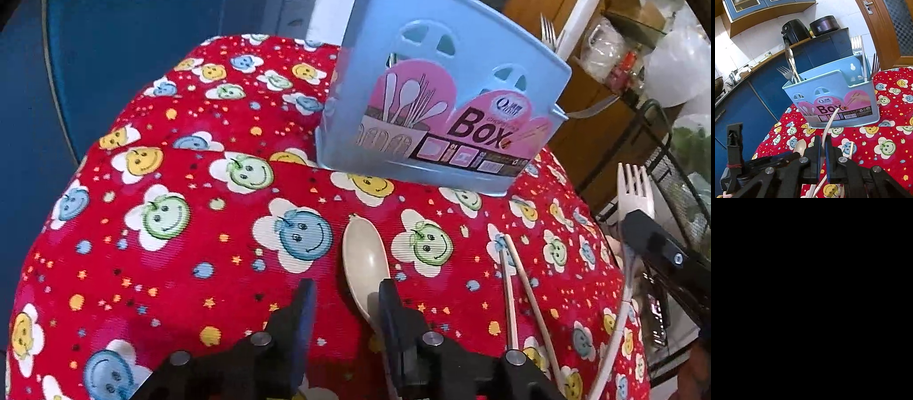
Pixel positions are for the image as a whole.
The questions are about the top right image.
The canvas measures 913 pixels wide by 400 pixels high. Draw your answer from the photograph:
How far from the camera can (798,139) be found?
26.5cm

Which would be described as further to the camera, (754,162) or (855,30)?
(855,30)

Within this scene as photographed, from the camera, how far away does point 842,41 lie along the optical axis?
110.7 cm

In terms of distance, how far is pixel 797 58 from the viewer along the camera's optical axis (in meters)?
0.756

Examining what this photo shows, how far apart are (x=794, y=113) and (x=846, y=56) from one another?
1.035 metres

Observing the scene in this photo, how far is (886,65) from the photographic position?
1.092m

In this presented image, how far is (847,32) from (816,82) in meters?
1.331

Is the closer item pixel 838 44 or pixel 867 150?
pixel 867 150

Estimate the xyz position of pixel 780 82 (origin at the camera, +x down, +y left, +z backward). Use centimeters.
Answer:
(-10.8, 21.6, -68.7)

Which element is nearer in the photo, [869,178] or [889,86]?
[869,178]

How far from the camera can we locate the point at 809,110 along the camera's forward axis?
255 millimetres

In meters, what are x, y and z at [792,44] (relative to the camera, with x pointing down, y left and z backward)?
(-0.550, 0.222, -0.991)

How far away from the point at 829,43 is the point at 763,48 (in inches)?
27.39

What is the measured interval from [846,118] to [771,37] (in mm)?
1274

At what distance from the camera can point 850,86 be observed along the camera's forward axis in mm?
182

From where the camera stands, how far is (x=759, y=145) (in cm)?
33.5

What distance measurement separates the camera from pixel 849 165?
66mm

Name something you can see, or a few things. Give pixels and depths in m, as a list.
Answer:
- light blue plastic utensil box (839,100): 0.202 m
